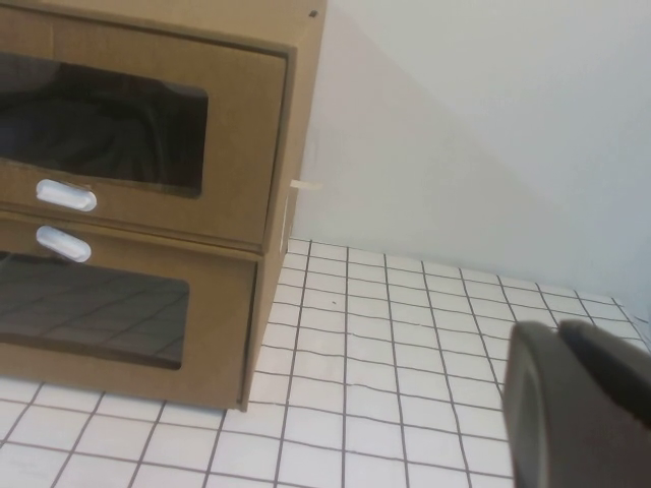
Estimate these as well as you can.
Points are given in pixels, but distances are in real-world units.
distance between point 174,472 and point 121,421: 66 mm
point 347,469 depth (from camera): 472 mm
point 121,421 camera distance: 476 mm
